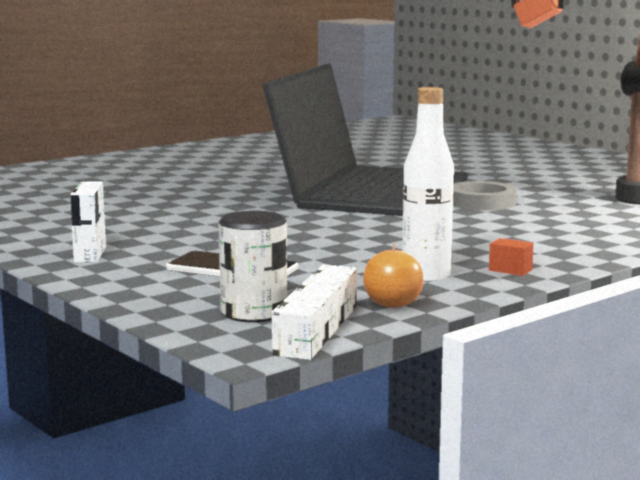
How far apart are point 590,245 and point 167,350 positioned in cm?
66.7

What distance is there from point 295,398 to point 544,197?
1438mm

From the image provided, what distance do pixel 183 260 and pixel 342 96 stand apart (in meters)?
2.986

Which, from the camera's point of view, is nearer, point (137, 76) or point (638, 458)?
point (638, 458)

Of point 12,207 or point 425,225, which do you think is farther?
point 12,207

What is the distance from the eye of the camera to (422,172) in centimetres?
136.8

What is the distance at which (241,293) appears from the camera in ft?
4.056

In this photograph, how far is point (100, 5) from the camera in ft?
14.682

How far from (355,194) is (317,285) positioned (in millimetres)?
612

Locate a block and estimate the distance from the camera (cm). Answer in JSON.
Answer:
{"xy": [535, 11], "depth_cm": 154.2}

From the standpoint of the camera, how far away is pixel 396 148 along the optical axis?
90.18 inches

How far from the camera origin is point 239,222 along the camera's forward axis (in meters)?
1.229

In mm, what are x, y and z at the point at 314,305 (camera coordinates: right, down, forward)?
(-6, 66, 1152)

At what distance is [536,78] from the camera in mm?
2380

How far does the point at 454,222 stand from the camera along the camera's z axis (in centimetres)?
168.9

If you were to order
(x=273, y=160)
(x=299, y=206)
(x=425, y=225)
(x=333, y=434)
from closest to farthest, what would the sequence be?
(x=425, y=225) < (x=299, y=206) < (x=273, y=160) < (x=333, y=434)

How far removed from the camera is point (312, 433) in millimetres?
2908

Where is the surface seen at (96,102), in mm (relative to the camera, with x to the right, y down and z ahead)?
(-893, -549, 4567)
